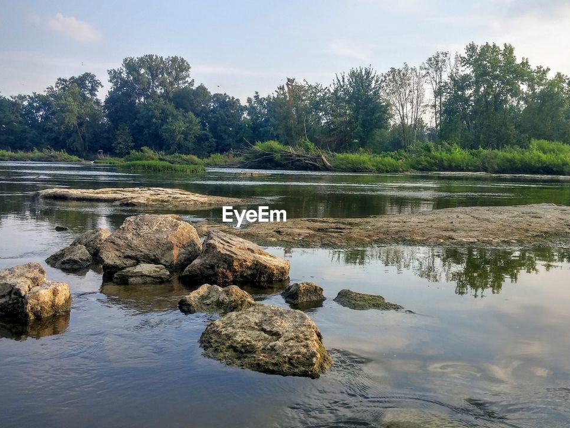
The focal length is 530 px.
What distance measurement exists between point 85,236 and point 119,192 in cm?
932

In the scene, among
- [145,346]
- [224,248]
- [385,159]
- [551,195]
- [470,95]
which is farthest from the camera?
[470,95]

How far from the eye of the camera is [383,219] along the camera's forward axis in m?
12.7

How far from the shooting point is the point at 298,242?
33.1 ft

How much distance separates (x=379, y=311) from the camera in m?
5.81

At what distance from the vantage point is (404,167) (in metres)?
51.6

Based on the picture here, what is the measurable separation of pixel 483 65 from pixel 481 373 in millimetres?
63355

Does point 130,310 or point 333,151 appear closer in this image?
point 130,310

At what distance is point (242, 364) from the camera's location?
4.45m

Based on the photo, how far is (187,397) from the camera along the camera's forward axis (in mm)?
3908

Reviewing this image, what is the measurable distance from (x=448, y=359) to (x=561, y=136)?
66.0 m

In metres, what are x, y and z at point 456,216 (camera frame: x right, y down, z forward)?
(4.16, 0.05, 12.74)

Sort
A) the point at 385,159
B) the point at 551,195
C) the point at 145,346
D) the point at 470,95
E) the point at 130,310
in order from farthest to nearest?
the point at 470,95
the point at 385,159
the point at 551,195
the point at 130,310
the point at 145,346

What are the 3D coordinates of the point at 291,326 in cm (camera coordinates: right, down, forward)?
(6, 99, 470)

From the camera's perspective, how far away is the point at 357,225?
11.8m

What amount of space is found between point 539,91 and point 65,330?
67.0 meters

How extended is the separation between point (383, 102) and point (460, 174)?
80.5ft

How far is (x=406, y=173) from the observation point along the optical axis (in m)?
49.0

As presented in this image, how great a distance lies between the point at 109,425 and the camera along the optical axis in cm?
355

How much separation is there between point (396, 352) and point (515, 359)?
102cm

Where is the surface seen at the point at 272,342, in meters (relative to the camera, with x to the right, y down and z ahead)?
(-0.11, 1.09, 4.56)

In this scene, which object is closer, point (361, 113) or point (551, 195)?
point (551, 195)

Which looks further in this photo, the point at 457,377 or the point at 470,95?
the point at 470,95
